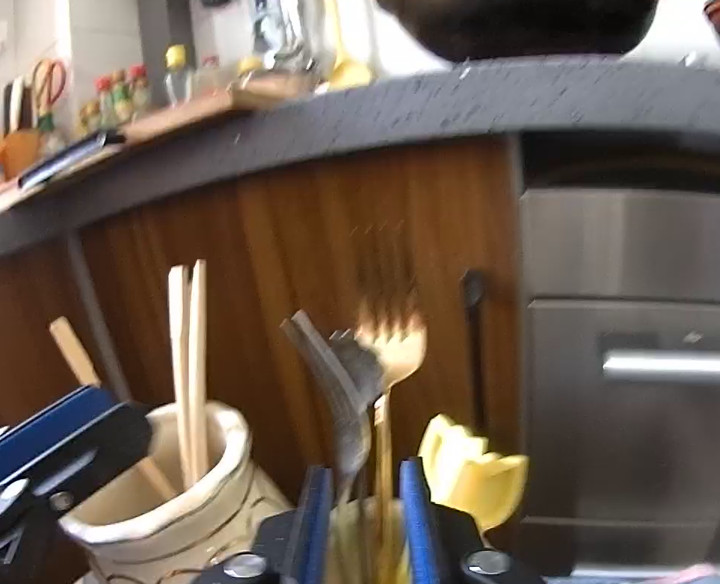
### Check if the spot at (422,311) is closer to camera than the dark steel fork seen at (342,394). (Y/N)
N

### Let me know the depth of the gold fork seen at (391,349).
17.3 cm

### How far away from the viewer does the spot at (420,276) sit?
33.3 cm

